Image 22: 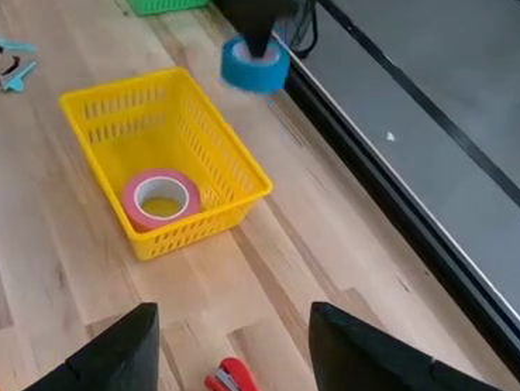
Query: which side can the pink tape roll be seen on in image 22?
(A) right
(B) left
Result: (B)
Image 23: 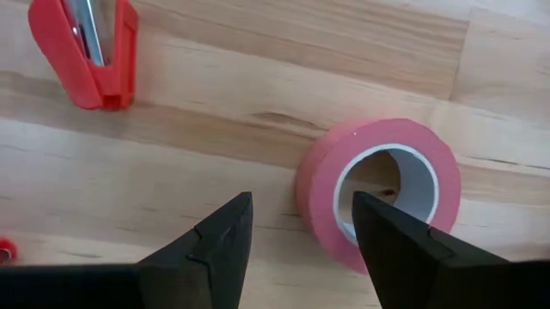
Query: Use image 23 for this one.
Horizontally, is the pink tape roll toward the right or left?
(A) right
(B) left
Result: (A)
